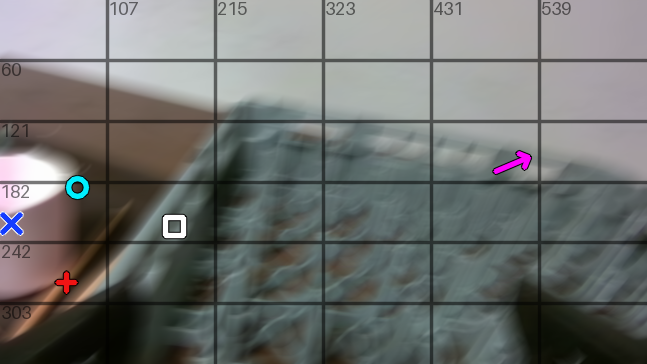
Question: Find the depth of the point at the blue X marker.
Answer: 224 millimeters.

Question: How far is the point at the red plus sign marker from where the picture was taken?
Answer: 277 millimeters.

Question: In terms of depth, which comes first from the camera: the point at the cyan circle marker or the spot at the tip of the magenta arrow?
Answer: The point at the cyan circle marker.

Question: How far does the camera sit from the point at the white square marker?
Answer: 257 millimeters.

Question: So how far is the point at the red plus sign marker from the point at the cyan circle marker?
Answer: 137 millimeters.

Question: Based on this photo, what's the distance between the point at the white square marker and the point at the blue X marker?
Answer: 94 millimeters.

